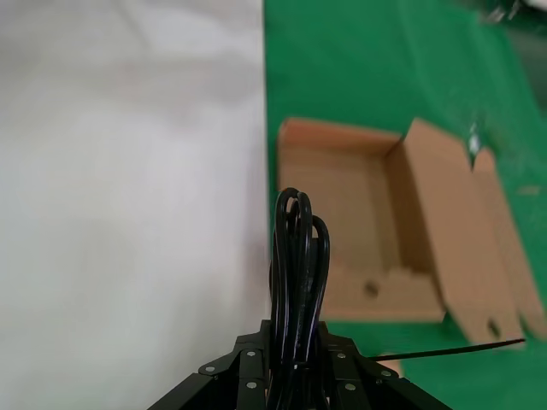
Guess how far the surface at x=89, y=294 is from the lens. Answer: The camera is separated from the surface at x=89, y=294 by 325 millimetres.
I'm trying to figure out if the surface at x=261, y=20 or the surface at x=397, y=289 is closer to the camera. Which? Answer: In this photo, of the surface at x=261, y=20 and the surface at x=397, y=289, the one closer to the camera is the surface at x=397, y=289.
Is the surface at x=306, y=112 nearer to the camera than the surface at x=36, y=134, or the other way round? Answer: Comparing how far the surface at x=36, y=134 and the surface at x=306, y=112 are from the camera, the nearer is the surface at x=36, y=134.
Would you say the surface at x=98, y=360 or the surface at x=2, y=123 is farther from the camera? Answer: Between the surface at x=98, y=360 and the surface at x=2, y=123, the greater distance from the camera belongs to the surface at x=2, y=123.
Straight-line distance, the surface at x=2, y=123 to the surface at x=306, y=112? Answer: The estimated distance from the surface at x=306, y=112 to the surface at x=2, y=123 is 387 millimetres.
